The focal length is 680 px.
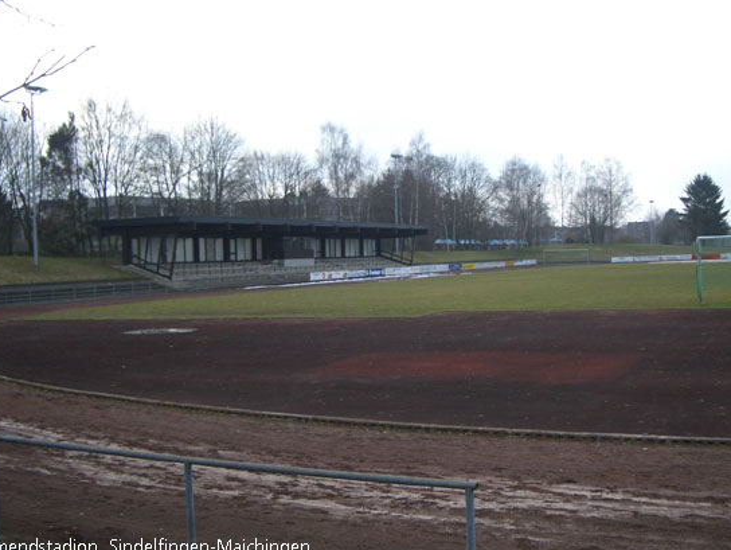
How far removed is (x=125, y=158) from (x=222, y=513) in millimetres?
72985

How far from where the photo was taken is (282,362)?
19.4 meters

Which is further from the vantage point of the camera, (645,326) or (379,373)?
(645,326)

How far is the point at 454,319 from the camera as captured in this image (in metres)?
28.0

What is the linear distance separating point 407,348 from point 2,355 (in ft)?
44.1

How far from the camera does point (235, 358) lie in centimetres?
2040

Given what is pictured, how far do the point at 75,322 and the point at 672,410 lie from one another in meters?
28.6

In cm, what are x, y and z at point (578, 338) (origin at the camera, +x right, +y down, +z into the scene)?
(662, 197, 2123)

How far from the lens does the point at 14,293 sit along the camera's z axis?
47103 millimetres

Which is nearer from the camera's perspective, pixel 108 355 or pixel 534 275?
pixel 108 355

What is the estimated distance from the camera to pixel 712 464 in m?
9.12

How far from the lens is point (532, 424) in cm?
1192

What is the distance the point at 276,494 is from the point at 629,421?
656cm

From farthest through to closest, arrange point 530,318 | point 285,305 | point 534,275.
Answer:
point 534,275 → point 285,305 → point 530,318

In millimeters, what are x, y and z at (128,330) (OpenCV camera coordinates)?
(-9955, 2317, 28678)

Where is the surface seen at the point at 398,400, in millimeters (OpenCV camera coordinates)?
(687, 2611, 14231)

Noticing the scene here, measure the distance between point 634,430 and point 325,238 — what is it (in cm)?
6930

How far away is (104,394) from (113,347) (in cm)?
846

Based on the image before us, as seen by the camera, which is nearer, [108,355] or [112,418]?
[112,418]

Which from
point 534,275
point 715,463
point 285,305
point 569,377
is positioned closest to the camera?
point 715,463

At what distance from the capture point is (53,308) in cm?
4321

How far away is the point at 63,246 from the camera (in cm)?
6796

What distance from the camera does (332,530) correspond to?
6.87 m
